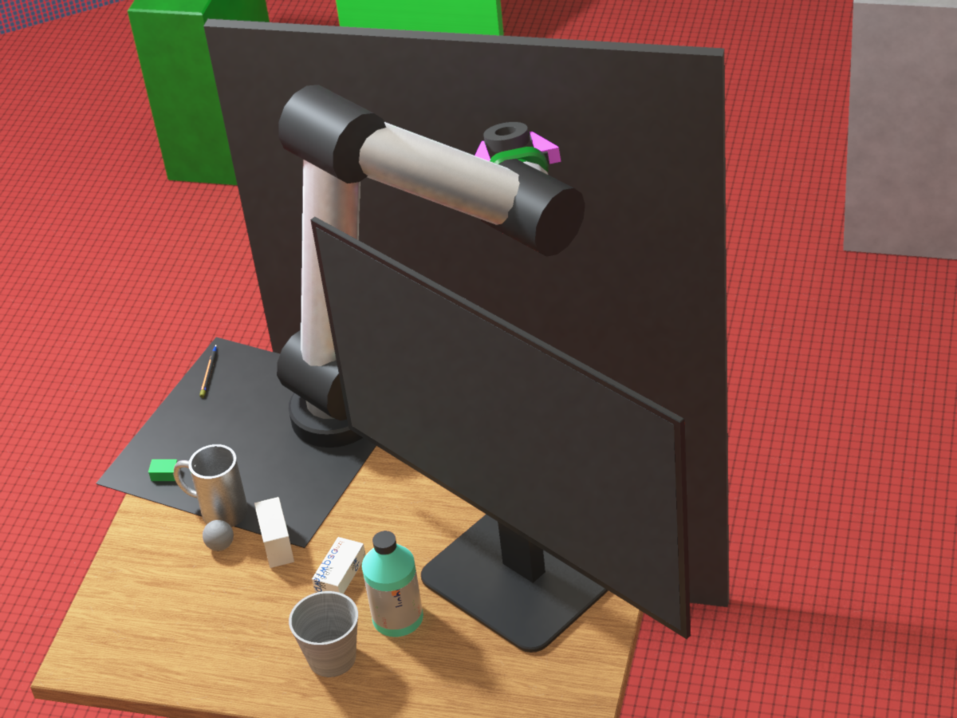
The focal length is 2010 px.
Question: If I drew a straight line from the point at (x=66, y=59) to the mug at pixel (x=215, y=484), how long would it be? Report lengths in centimetres.
Answer: approximately 272 cm

Question: Work out how far the box at pixel (x=339, y=566) is from the camera's viewpoint. Report lengths in centimetres.
Answer: approximately 272 cm

Question: The box at pixel (x=339, y=566) and the monitor at pixel (x=511, y=451): distance? Report lengths in centimetres.
Answer: approximately 35 cm

Question: the camera and the block at pixel (x=162, y=470) more than 200 cm apart?
Answer: yes

Question: Quick check: how far is the block at pixel (x=162, y=470) from the point at (x=899, y=208)? Report lengths in centimetres.
Answer: approximately 197 cm

